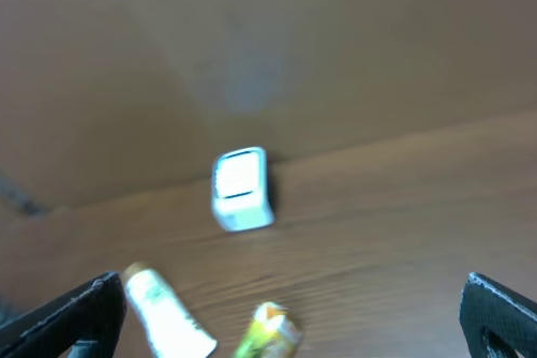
To touch the yellow-green packet located at (270, 341), the robot must shift its gripper 24 millimeters left, 278 millimeters down and 204 millimeters forward.
